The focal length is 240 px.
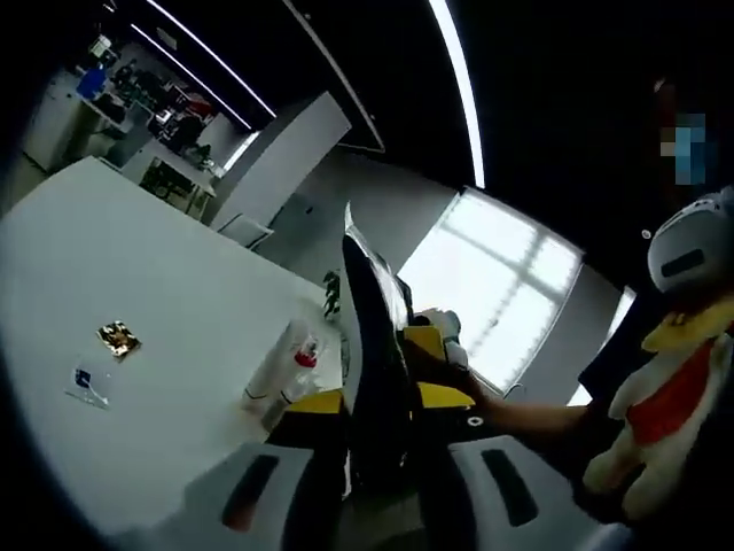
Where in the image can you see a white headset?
(690, 243)

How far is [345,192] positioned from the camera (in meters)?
3.466

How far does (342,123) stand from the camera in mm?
2877

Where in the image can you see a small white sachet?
(85,385)

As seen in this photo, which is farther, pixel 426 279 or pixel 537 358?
pixel 426 279

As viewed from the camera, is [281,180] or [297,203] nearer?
[281,180]

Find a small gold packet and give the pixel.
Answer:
(118, 338)

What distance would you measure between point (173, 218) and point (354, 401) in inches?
40.96

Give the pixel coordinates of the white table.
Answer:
(138,263)

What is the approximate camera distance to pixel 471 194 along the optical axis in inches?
109.68

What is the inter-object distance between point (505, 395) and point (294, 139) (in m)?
3.713

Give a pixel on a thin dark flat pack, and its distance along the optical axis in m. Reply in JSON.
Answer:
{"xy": [368, 310], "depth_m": 0.104}

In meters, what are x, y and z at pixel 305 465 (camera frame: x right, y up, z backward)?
(-0.018, -0.053, -0.050)

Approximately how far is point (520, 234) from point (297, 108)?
316.4cm

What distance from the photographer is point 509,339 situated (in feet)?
6.998

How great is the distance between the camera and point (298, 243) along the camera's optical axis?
344.1 centimetres

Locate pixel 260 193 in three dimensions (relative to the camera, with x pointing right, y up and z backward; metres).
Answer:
(-1.382, 1.019, -2.678)

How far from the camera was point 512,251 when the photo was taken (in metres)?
2.372

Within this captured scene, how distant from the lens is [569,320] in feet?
6.090

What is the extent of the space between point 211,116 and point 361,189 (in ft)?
13.739

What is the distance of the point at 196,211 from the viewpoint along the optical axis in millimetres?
2533

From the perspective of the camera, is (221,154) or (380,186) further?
(221,154)
